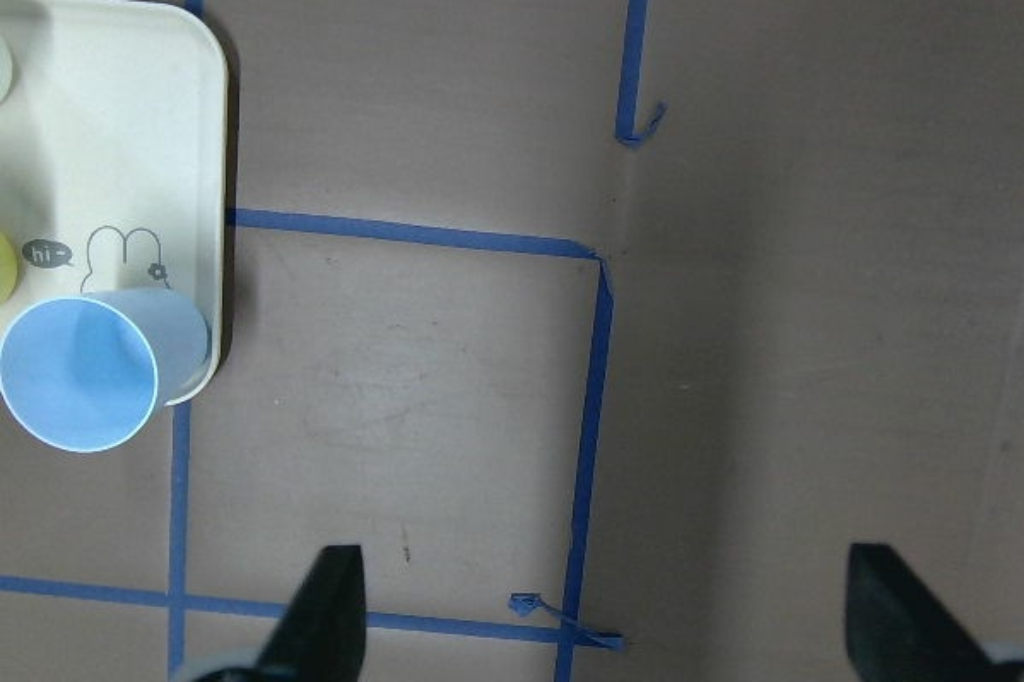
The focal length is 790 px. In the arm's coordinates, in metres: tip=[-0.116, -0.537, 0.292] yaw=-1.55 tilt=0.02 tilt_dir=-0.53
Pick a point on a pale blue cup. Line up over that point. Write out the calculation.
Pale blue cup: at (89, 361)
Going straight down, the gripper lands at: (572, 323)
Gap right in the picture ~ -0.264 m
Gap up in the picture ~ -0.012 m
Picture right, in the arm's axes = (cos(yaw), sin(yaw)) = (cos(-1.55), sin(-1.55)) = (0.021, -1.000)
Picture up, in the arm's axes = (-sin(yaw), cos(yaw)) = (1.000, 0.021)
Move = gap right * picture right + gap up * picture up = -0.264 * (0.021, -1.000) + (-0.012) * (1.000, 0.021) = (-0.018, 0.264) m
Goal = tip + move = (-0.116, -0.537) + (-0.018, 0.264) = (-0.134, -0.273) m
Length of the move = sqrt((-0.018)**2 + 0.264**2) = 0.265 m
Lined up to begin with (within 0.02 m)? 0.265 >= 0.02, so no
